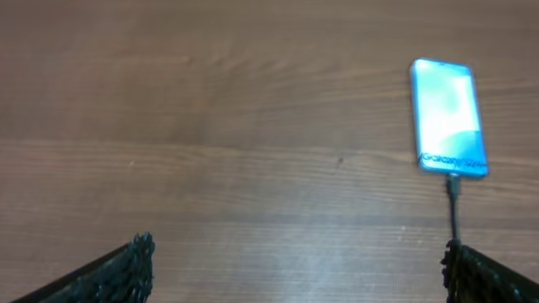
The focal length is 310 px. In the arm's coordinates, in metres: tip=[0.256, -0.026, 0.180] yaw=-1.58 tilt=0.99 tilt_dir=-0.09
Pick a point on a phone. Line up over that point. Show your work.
Phone: at (451, 152)
Going straight down, the gripper lands at: (275, 301)
Offset right in the picture ≈ 0.186 m
Offset up in the picture ≈ 0.148 m
Picture right, in the arm's axes = (cos(yaw), sin(yaw)) = (cos(-1.58), sin(-1.58)) = (-0.009, -1.000)
Picture up, in the arm's axes = (-sin(yaw), cos(yaw)) = (1.000, -0.009)
Move = offset right · picture right + offset up · picture up = 0.186 · (-0.009, -1.000) + 0.148 · (1.000, -0.009) = (0.146, -0.187) m
Target = tip + move = (0.256, -0.026) + (0.146, -0.187) = (0.402, -0.213) m
Length of the move = √(0.146² + (-0.187)²) = 0.237 m
Lined up already (within 0.02 m)? 0.237 ≥ 0.02, so no
